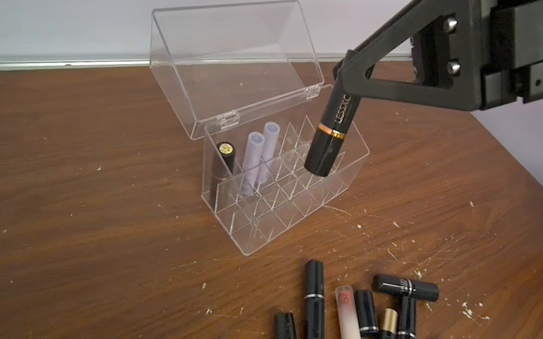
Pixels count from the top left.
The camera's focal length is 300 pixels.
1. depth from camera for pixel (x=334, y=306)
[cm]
30cm
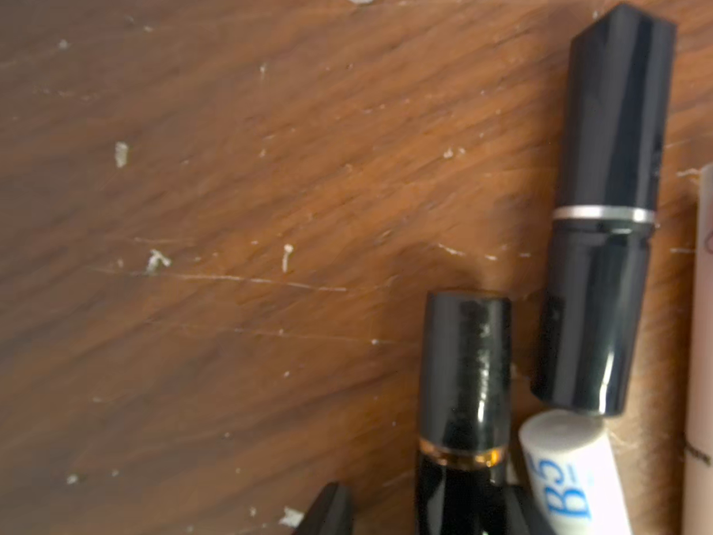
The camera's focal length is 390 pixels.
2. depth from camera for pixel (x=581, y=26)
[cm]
9cm
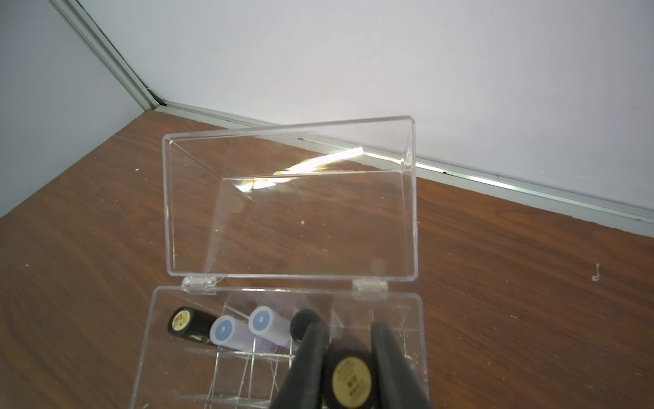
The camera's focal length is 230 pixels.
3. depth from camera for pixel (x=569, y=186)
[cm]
27cm
